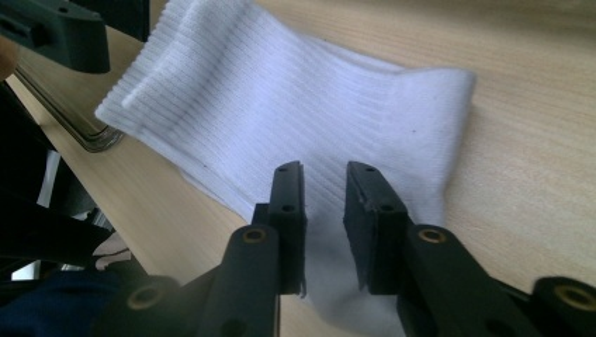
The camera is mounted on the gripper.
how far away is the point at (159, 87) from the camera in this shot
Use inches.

4.7 in

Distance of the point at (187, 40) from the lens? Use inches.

4.7 in

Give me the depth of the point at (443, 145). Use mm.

87 mm

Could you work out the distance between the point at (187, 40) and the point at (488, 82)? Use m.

0.114 m

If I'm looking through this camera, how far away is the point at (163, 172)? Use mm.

179 mm

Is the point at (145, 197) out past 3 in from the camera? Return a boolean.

True

